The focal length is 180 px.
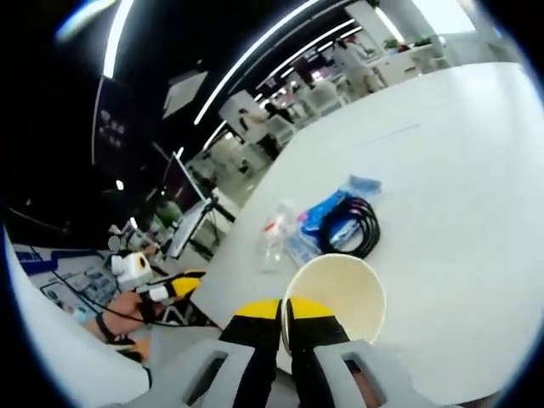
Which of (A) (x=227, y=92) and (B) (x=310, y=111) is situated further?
(A) (x=227, y=92)

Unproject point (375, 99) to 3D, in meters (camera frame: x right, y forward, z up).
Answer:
(0.465, 0.668, 0.554)

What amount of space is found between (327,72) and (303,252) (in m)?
3.410

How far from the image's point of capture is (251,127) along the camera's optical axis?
3.021m

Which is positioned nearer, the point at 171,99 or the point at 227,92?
the point at 171,99

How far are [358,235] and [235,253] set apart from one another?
390mm

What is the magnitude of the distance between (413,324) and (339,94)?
2883 mm

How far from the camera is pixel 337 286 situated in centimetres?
11.7

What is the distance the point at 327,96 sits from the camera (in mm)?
2185

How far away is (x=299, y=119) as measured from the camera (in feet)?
9.943

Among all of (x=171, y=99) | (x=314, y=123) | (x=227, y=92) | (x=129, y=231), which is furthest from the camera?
(x=227, y=92)

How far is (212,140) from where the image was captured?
16.011 ft

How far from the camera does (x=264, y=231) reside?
39.3 cm

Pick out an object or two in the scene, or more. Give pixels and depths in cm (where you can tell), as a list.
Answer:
- paper cup [334, 293]: 11.7 cm
- white desk [476, 170]

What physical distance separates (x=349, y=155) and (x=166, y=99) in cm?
325.1

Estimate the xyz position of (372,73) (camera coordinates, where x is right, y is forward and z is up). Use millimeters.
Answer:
(1381, 1830, 2087)

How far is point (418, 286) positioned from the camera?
157mm

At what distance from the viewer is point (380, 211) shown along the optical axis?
11.11 inches
